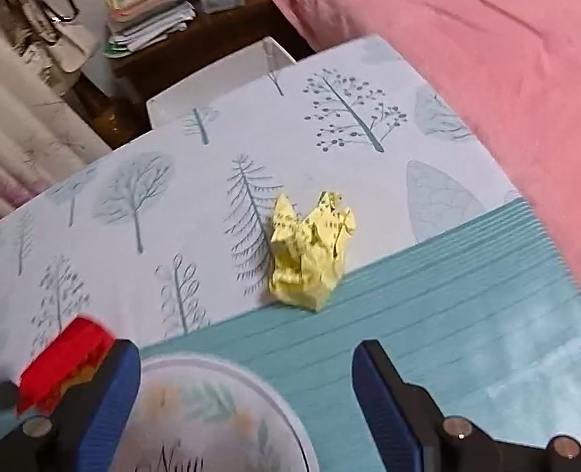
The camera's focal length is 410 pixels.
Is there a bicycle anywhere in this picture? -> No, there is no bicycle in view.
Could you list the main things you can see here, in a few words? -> crumpled object, red item, patterned fabric, pink cloth, gripper fingers
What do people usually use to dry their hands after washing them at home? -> a towel
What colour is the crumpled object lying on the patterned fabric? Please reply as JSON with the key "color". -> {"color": "yellow"}
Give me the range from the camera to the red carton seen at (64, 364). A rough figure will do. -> 234 millimeters.
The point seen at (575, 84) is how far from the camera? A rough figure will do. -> 460 millimeters.
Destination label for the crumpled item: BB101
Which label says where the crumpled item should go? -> The crumpled item should go to BB101.
